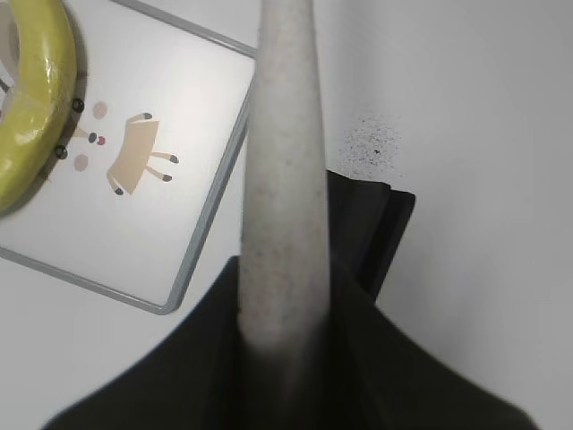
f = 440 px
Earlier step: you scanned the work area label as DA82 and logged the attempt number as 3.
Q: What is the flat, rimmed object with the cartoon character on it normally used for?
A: Holding or carrying items, as a tray
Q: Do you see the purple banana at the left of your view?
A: There is a banana, but it's yellow.
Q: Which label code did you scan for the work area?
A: The work area label code was DA82.
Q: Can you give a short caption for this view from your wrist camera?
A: Banana on a cartoon-printed tray
Q: Checking: how far is point (298, 190) from my camera right now? Round it. Tell me briefly.
A: 9cm.
